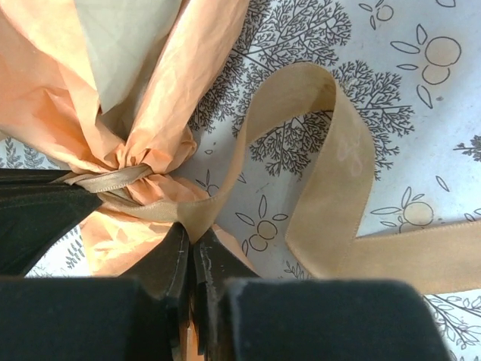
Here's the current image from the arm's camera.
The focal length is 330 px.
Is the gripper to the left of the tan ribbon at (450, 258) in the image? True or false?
true
